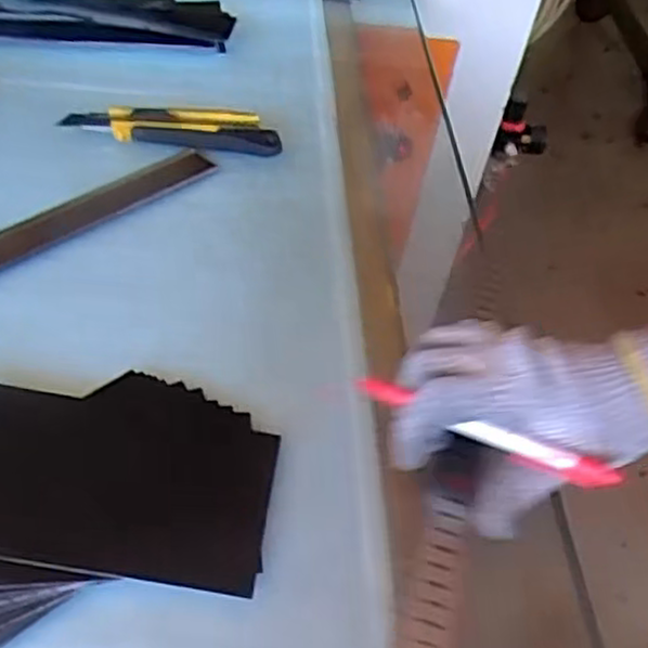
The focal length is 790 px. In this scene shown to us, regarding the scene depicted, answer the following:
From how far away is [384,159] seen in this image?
1078mm

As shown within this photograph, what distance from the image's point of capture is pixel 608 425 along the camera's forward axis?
0.394m

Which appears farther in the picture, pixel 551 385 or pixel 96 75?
pixel 96 75

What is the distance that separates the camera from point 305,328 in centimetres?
48.4

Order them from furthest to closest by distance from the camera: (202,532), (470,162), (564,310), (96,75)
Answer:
(564,310) → (470,162) → (96,75) → (202,532)

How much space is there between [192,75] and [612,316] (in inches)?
61.22

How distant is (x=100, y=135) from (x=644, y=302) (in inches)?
69.00

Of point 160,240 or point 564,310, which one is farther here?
point 564,310

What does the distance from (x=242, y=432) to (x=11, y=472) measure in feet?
0.391

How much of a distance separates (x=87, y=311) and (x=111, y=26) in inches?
13.33

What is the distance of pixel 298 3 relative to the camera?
89.3 centimetres

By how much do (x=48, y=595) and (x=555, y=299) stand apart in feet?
5.691

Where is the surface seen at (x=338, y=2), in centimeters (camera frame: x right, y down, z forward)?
(1.6, -36.3, 89.5)

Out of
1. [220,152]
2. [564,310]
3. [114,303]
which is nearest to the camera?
[114,303]

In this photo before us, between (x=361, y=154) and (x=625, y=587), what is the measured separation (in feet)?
2.296

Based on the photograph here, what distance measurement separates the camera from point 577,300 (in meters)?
1.960

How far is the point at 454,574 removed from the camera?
389mm

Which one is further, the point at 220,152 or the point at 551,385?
the point at 220,152

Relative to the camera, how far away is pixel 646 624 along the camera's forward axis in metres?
1.104

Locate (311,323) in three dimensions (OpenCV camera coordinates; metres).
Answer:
(-0.008, 0.000, 0.487)

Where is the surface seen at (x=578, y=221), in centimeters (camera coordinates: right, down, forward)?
(62.7, -25.3, 197.3)

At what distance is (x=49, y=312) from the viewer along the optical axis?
0.486 meters

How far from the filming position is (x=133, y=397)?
436 millimetres
